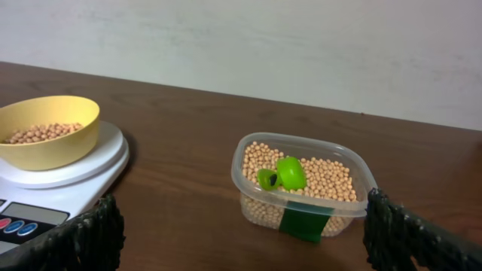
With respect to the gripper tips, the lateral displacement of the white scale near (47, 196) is 8 inches to the left.
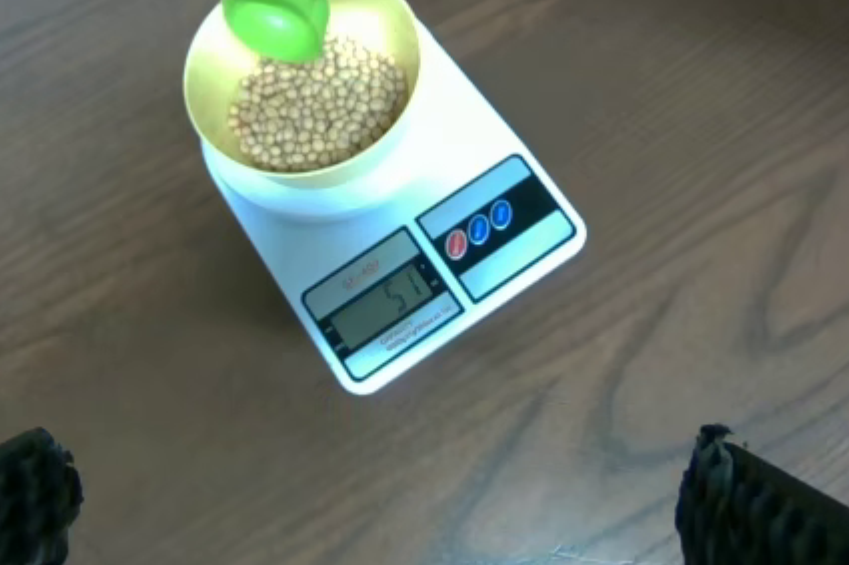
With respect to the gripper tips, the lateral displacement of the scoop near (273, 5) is 2 inches to the left.
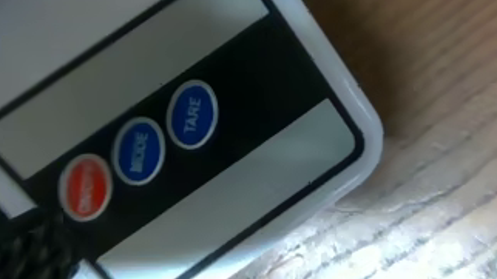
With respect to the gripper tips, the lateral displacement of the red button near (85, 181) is 2 inches to the left.
